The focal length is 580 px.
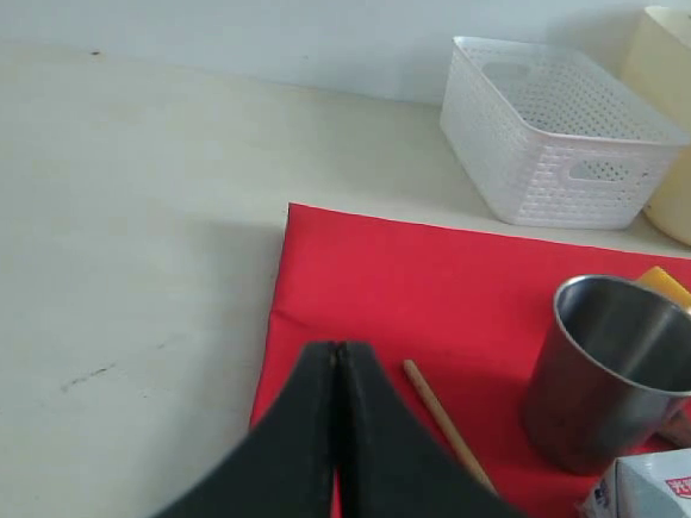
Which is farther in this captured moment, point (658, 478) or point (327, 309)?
point (327, 309)

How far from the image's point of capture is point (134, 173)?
0.468m

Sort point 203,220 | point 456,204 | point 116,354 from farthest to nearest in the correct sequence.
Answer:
point 456,204 > point 203,220 > point 116,354

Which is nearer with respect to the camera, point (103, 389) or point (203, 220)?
point (103, 389)

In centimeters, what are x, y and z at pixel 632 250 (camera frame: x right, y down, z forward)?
(23.7, -0.7, 49.4)

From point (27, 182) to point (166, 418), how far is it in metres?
0.243

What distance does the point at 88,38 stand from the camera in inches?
24.69

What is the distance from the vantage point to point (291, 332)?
1.120 feet

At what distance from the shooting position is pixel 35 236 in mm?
393

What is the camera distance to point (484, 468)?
306mm

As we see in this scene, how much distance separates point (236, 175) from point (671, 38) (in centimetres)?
41.0

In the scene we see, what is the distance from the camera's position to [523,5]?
59.8 centimetres

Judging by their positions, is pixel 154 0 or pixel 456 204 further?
pixel 154 0

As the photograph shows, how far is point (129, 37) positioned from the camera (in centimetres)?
62.5

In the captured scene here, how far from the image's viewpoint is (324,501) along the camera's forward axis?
0.227 feet

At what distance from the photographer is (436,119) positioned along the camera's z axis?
2.094 feet

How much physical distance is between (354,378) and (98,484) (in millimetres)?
222

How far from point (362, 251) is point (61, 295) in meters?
0.191

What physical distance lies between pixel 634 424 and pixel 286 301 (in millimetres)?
191

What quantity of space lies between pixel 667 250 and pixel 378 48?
347 millimetres

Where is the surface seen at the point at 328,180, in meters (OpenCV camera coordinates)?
(-0.015, -0.068, 0.505)

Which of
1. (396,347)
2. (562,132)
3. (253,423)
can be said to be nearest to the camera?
(253,423)

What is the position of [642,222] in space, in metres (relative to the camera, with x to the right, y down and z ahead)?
(0.267, -0.034, 0.535)
